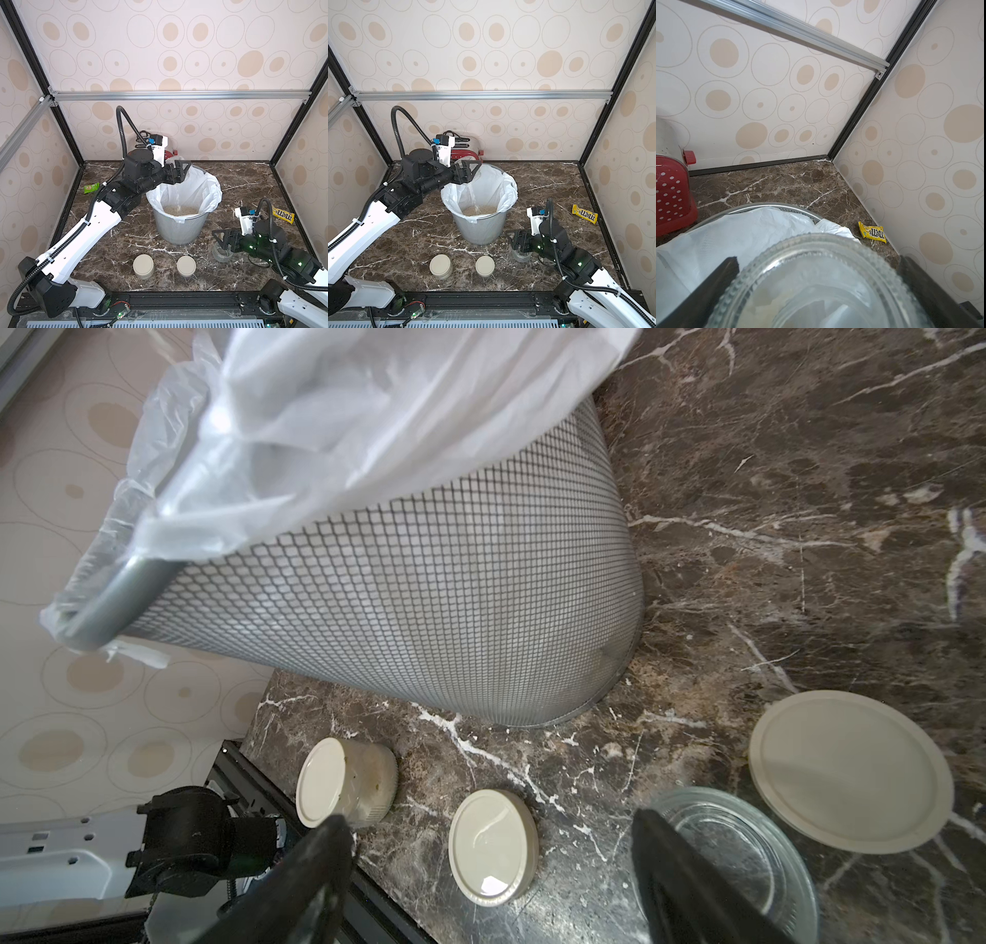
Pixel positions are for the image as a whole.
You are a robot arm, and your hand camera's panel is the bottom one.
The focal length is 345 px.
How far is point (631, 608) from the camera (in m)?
0.267
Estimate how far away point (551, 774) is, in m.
0.294
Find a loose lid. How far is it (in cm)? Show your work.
Position in the image: (847, 764)
Edges: (821, 842), (881, 702)
Size in the image = sqrt((881 - 821)**2 + (842 - 702)**2) = 152 px
Actual size ~ 7.8 cm
Distance from the camera = focal length * actual size / size in the image = 345 * 7.8 / 152 = 17.7 cm
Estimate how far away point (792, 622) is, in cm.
23.8
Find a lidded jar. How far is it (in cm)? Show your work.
Position in the image: (346, 781)
Edges: (298, 779), (397, 791)
Size in the image = sqrt((397 - 298)**2 + (791 - 779)**2) = 100 px
Actual size ~ 10.3 cm
Distance from the camera = focal length * actual size / size in the image = 345 * 10.3 / 100 = 35.5 cm
